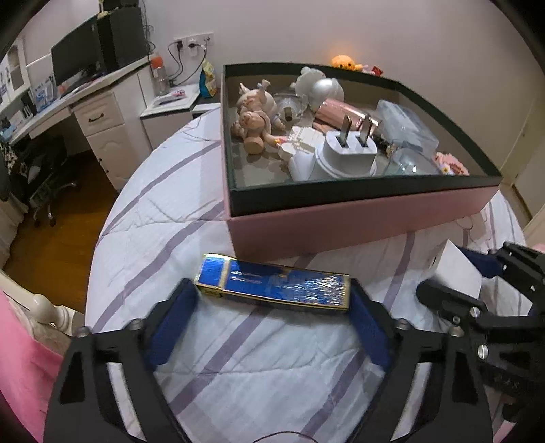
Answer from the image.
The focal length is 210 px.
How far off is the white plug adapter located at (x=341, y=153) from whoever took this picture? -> 9.5 cm
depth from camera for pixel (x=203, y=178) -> 16.0 cm
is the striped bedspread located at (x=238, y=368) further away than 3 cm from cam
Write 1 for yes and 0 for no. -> 1
